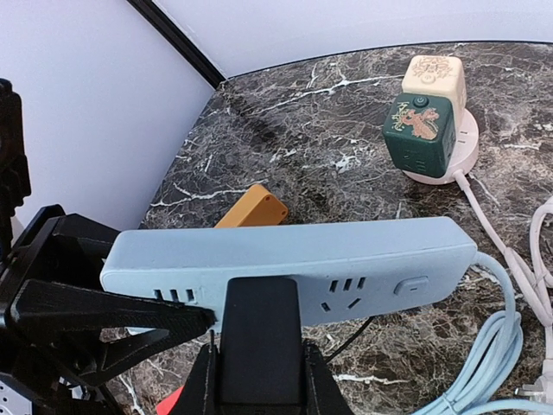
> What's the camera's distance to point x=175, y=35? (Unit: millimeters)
602 mm
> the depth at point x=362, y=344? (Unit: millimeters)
248 mm
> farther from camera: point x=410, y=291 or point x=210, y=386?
Point x=410, y=291
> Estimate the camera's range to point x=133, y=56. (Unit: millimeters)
558 mm
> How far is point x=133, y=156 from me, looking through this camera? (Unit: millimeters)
597 mm
